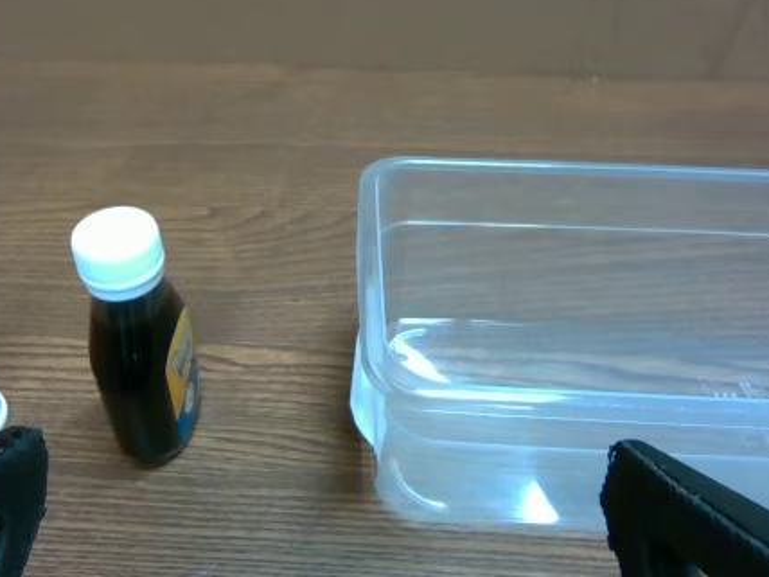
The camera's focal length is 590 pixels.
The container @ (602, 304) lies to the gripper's right.
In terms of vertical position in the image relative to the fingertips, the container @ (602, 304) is further up.
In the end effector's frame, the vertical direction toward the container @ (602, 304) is down.
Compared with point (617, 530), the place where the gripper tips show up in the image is higher.
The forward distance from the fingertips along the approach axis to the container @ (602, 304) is 20 cm.
